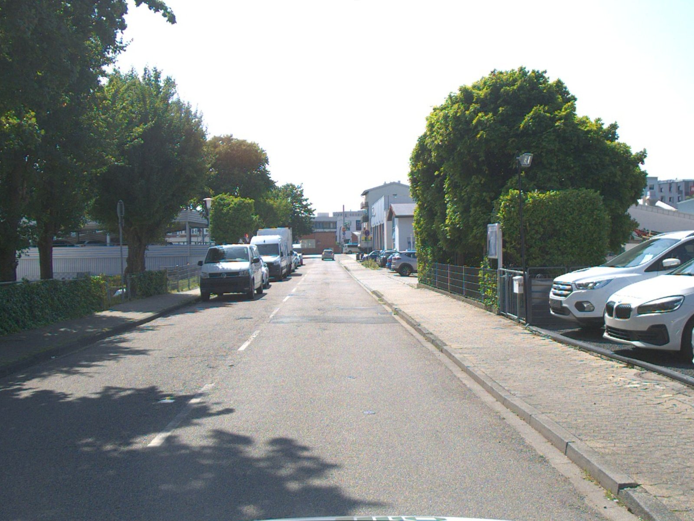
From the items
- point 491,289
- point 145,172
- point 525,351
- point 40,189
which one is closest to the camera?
point 525,351

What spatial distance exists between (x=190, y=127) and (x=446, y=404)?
21828 millimetres

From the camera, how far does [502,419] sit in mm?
6886

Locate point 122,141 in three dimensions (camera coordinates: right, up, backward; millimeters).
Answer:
(-6451, 3257, -20122)

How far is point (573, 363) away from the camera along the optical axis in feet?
31.1

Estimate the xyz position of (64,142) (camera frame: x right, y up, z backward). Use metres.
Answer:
(-6.64, 2.64, -16.51)

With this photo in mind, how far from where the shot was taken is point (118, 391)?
839 cm

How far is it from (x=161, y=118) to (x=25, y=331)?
39.3 ft

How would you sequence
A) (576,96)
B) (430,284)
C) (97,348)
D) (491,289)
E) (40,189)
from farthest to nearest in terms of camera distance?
(430,284), (576,96), (40,189), (491,289), (97,348)

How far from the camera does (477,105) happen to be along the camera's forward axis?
1896 centimetres

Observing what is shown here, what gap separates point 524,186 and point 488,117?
7.64 feet

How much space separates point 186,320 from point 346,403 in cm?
1167

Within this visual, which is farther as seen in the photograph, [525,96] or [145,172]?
[145,172]

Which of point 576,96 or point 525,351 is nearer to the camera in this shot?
point 525,351

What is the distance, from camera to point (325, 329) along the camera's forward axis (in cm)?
1509

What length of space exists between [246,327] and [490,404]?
886 cm

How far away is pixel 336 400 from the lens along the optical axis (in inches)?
300

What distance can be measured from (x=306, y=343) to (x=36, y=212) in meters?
10.3

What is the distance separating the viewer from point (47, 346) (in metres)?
12.8

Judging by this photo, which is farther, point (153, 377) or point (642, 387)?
point (153, 377)

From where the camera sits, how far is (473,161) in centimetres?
1907

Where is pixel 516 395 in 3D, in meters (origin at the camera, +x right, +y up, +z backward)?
(1.88, -1.42, -7.73)

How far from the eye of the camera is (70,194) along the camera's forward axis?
19149 millimetres
